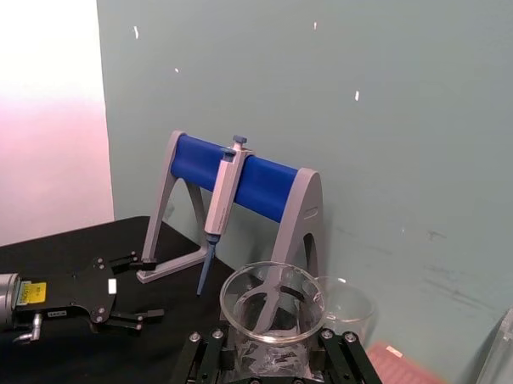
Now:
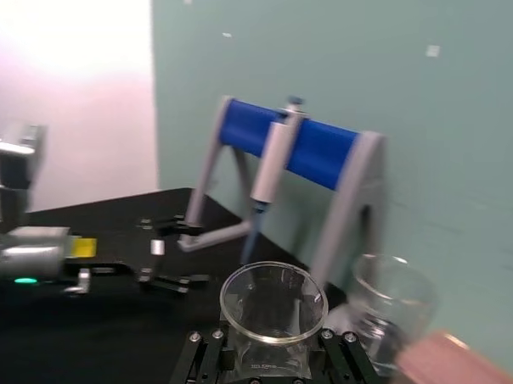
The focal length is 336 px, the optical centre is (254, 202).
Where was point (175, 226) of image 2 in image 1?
[129, 263]
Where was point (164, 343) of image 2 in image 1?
[123, 380]
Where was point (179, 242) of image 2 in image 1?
[137, 273]
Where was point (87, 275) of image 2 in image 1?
[38, 320]
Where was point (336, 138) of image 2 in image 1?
[279, 174]
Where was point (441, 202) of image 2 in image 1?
[374, 226]
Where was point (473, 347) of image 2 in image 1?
[410, 355]
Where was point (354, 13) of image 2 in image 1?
[290, 59]
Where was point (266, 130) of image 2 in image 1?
[216, 167]
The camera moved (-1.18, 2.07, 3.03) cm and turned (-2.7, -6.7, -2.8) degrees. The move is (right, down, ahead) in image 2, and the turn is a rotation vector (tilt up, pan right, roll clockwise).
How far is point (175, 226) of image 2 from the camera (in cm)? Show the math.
Same point in image 1: (129, 263)
Lens distortion: small
Corrected for the turn = (129, 263) rotated by (2.7, 6.7, 2.8) degrees = (170, 240)
Shift in y = 240 - 226 = 14 px
Pixels from centre = 240 - 202 = 38 px
Depth = (focal length × move down - pixels from centre × move ahead) / shift = (336 × 2.07 - 38 × 3.03) / 14 = (695.52 - 115.14) / 14 = 580.38 / 14 = 41.5 cm
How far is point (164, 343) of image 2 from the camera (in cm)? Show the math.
Same point in image 1: (123, 380)
Lens distortion: small
Corrected for the turn = (123, 380) rotated by (2.7, 6.7, 2.8) degrees = (161, 349)
Shift in y = 349 - 343 = 6 px, too small to triangulate
Depth ≈ 41.1 cm
